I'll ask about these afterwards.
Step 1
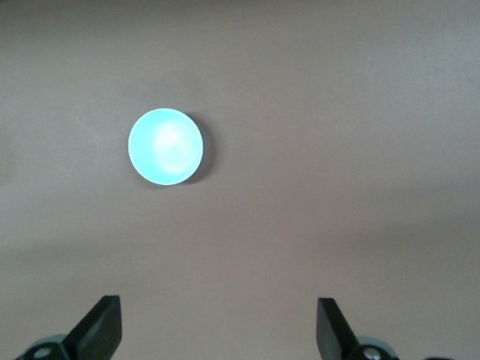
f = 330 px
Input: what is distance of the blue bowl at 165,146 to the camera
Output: 56.3cm
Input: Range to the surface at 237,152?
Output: 56.3cm
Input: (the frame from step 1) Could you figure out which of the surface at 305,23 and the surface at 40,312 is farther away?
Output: the surface at 40,312
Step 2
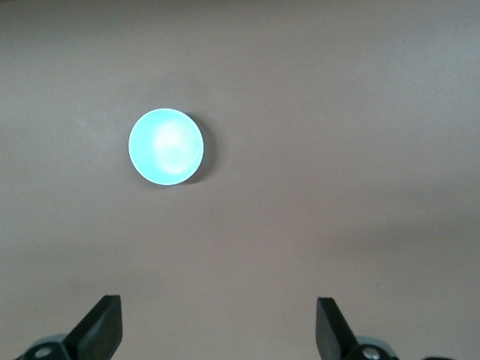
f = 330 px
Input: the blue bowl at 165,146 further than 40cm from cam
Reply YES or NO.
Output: YES
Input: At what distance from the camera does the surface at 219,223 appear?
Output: 57.8cm
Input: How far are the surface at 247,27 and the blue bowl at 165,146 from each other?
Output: 23.5cm
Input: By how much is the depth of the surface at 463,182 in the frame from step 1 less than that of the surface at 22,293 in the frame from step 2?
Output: 8.1cm
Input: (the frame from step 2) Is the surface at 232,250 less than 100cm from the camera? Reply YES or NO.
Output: YES
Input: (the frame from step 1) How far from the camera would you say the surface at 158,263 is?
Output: 59.3cm
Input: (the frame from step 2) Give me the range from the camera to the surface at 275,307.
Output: 58.6cm
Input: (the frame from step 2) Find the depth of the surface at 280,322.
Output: 58.8cm
